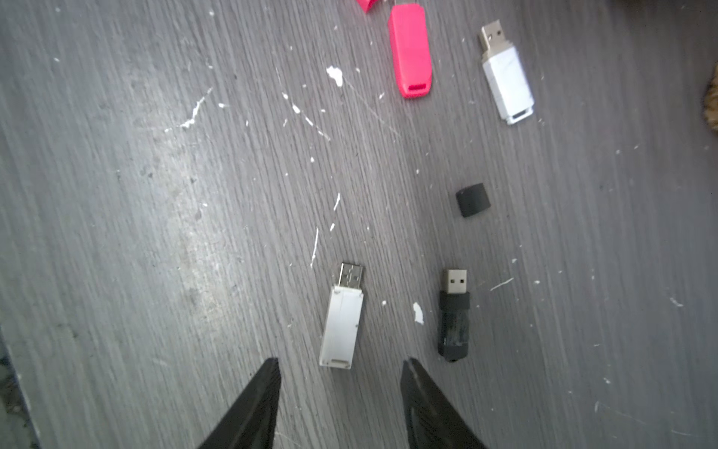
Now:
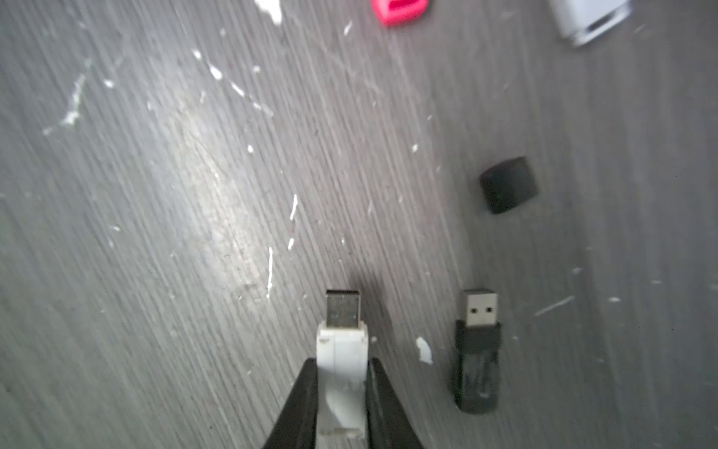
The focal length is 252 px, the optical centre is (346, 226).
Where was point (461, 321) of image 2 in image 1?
[443, 291]
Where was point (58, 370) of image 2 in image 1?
[126, 318]
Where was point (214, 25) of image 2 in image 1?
[299, 81]
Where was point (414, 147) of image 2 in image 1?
[417, 171]
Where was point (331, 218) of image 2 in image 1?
[362, 211]
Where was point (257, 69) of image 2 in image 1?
[323, 110]
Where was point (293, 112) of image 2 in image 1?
[343, 140]
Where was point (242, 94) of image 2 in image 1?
[312, 124]
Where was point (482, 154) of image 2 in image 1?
[458, 180]
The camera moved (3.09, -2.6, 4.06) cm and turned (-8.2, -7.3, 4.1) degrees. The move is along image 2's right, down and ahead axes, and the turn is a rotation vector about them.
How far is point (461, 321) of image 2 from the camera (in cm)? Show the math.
Match in image 1: (443, 291)
Lens distortion: small
Corrected for the turn = (443, 291) rotated by (8.2, 7.3, -4.1) degrees = (482, 248)
Disparity in y = 248 - 321 = -73 px
Pixels from centre = 248 - 226 = 22 px
Depth = (focal length * move down - pixels from centre * move ahead) / disparity = (252 * (-2.6) - 22 * 4.06) / (-73) = (-655.2 - 89.32) / (-73) = -744.52 / (-73) = 10.2 cm
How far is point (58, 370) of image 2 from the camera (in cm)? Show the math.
Match in image 1: (126, 318)
Lens distortion: small, but non-square pixels can throw off triangulation
Depth by eye ≈ 10.8 cm
